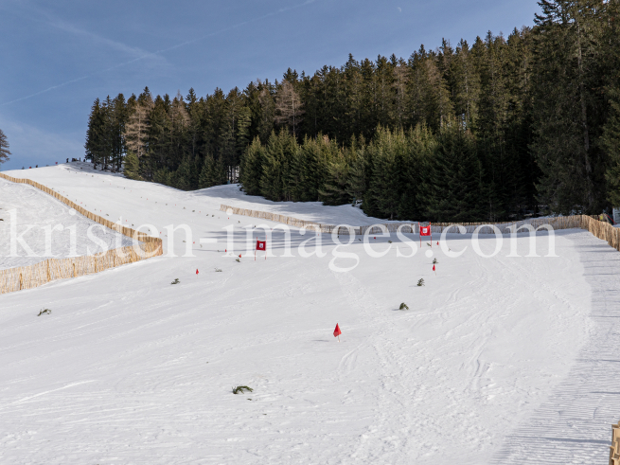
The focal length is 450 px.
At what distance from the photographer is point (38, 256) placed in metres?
33.6

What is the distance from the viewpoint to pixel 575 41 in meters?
36.2

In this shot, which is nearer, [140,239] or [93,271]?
[93,271]

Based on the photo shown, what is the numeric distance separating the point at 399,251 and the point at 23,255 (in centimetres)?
2873

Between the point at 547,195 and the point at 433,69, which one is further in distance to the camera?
the point at 433,69

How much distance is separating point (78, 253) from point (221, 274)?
16.4 metres

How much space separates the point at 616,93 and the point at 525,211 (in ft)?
74.0

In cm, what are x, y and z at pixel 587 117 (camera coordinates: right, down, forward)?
(2187, -906, 3742)

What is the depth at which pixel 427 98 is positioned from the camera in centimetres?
6906

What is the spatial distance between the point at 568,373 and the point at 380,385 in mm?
3437

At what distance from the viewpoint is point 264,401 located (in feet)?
25.6

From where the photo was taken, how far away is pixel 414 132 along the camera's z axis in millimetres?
61470

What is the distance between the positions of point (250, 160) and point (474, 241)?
49.8m

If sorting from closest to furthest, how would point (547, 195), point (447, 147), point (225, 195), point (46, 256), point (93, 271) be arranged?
point (93, 271) → point (46, 256) → point (547, 195) → point (447, 147) → point (225, 195)

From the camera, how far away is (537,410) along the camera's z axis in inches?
280

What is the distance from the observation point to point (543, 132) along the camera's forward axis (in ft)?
133

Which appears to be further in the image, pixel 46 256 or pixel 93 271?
pixel 46 256

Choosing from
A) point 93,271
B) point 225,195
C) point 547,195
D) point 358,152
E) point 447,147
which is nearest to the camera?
point 93,271

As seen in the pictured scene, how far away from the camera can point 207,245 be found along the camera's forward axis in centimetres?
3592

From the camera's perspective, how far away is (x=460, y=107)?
228 ft

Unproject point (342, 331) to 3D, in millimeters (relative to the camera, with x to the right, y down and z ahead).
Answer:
(850, 2715, 12302)

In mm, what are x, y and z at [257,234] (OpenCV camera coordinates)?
(-5008, 187, 42298)

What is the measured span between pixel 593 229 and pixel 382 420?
25092 millimetres
